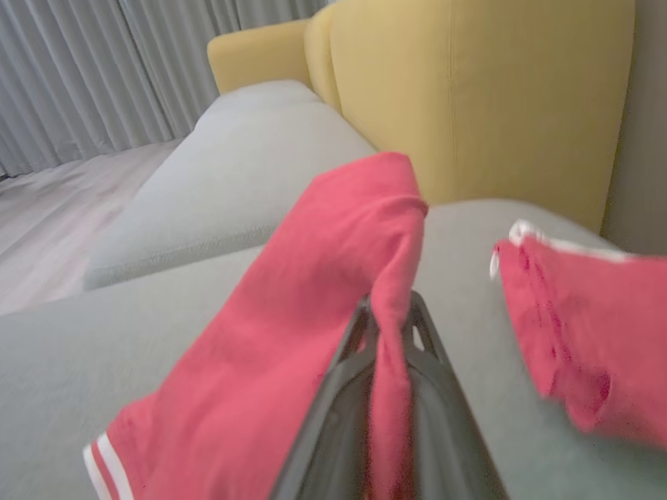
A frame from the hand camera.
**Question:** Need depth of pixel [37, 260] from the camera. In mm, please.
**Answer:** 1671 millimeters.

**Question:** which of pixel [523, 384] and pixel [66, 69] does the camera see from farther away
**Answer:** Pixel [66, 69].

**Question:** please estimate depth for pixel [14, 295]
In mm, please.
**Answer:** 1432 millimeters.

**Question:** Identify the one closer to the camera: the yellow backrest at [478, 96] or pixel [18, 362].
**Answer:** Pixel [18, 362].

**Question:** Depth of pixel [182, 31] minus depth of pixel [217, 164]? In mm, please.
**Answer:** 2328 millimeters.

